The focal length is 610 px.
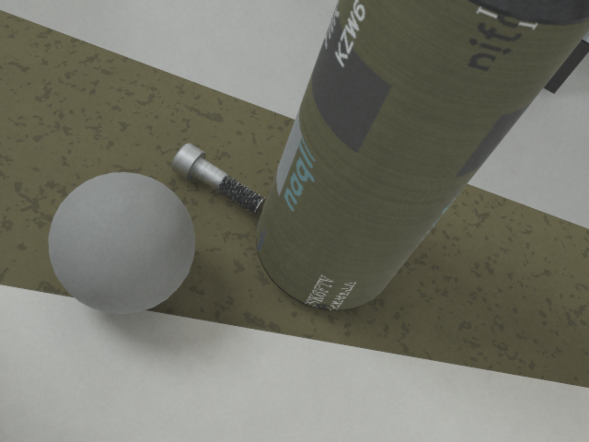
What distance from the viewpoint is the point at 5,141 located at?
0.223 meters

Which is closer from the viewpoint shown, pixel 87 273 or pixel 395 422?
pixel 87 273

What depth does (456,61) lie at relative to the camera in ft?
0.396

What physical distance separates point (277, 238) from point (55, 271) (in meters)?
0.068

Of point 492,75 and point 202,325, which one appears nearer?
point 492,75

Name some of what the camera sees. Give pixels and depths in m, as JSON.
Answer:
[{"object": "bolt", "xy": [214, 178], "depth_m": 0.225}]

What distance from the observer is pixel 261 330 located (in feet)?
0.678

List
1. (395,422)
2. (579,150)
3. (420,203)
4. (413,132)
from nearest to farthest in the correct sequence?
(413,132) → (420,203) → (395,422) → (579,150)

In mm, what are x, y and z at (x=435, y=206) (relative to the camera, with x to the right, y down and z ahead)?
(38, -4, 165)

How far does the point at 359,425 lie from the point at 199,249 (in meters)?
0.081

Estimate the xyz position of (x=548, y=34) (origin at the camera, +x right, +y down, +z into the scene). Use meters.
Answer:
(0.048, -0.035, 0.115)

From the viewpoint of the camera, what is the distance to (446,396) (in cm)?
20.8

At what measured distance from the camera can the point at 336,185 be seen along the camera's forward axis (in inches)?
6.37

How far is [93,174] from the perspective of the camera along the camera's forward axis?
0.224m

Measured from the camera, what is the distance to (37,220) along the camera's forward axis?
208 mm

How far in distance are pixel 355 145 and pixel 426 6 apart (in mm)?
41

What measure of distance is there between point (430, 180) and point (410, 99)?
27 millimetres

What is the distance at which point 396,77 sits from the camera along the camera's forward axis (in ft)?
0.425
